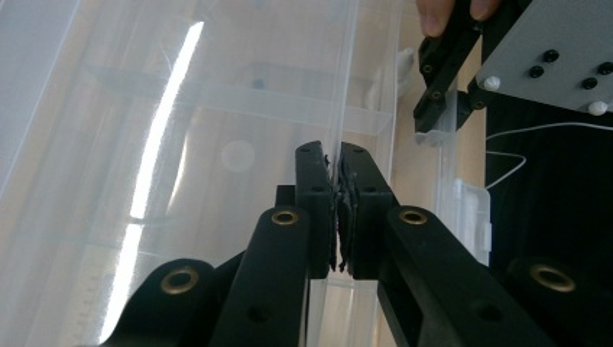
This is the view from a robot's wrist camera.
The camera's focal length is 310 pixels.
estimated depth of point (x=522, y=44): 132 millimetres
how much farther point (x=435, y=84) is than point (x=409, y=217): 123 millimetres
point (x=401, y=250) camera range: 68 millimetres
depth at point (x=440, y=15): 167 millimetres
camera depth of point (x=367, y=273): 89 millimetres
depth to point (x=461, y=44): 179 millimetres
